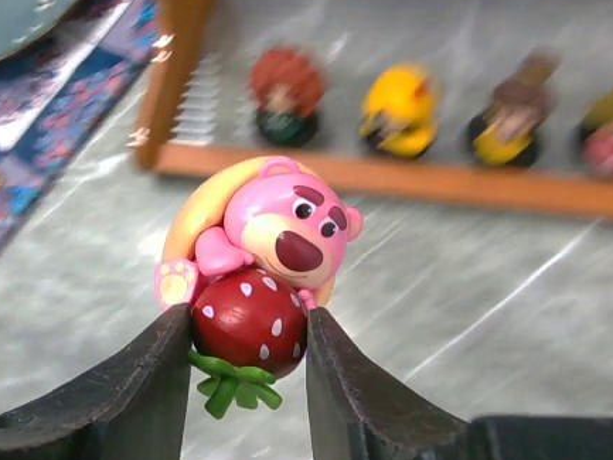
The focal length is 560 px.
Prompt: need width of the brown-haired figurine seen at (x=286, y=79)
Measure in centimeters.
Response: approx. 4.1 cm

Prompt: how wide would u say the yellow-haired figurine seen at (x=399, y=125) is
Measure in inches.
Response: approx. 1.5 in

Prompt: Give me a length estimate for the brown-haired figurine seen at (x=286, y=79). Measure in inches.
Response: approx. 2.5 in

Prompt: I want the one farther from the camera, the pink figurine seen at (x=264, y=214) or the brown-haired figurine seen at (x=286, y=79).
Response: the brown-haired figurine

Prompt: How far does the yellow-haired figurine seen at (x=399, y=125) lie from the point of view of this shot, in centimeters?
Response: approx. 31.5 cm

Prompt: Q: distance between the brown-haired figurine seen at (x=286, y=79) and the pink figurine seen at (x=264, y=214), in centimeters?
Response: approx. 19.6 cm

